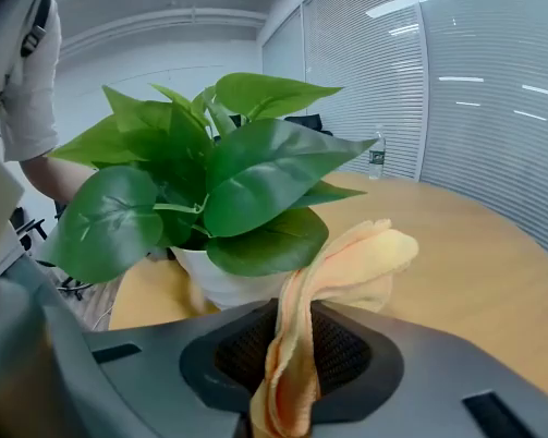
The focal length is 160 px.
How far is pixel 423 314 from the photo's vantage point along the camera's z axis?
11.6 centimetres

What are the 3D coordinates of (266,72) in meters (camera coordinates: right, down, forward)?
(-0.159, -2.038, 1.861)

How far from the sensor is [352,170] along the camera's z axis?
1083mm

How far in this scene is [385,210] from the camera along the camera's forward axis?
0.33m

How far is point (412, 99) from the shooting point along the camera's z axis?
1.813ft

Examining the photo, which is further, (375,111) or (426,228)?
(375,111)

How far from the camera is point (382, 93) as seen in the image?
68.6 centimetres

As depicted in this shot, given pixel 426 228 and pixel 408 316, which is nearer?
pixel 408 316

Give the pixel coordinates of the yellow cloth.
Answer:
(350, 260)

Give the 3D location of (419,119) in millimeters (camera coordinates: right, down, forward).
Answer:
(711, -504, 557)

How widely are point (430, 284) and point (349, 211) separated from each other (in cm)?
22.4

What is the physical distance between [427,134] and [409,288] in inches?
34.05

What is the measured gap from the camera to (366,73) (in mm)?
723

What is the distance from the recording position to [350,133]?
1005 mm

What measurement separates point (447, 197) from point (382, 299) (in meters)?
0.58

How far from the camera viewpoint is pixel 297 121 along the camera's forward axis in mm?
1261

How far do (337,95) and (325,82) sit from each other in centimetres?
19.1

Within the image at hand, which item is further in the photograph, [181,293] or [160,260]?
[160,260]
